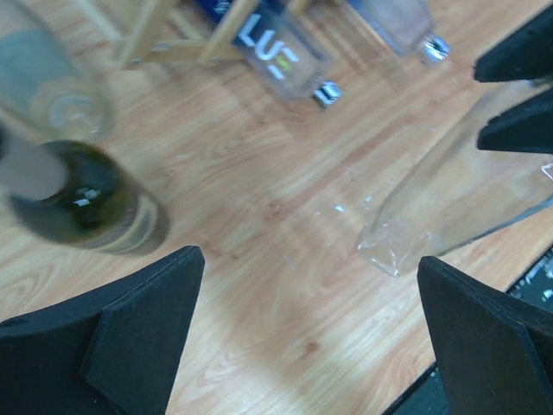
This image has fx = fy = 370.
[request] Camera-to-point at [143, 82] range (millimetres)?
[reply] 480
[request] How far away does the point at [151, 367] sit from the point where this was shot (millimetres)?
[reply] 108
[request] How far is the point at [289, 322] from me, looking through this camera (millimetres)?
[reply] 444
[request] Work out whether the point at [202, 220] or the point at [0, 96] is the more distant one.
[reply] point at [202, 220]
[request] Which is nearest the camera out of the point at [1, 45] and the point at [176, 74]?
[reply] point at [1, 45]
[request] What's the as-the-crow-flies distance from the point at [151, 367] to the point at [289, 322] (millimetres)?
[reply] 352
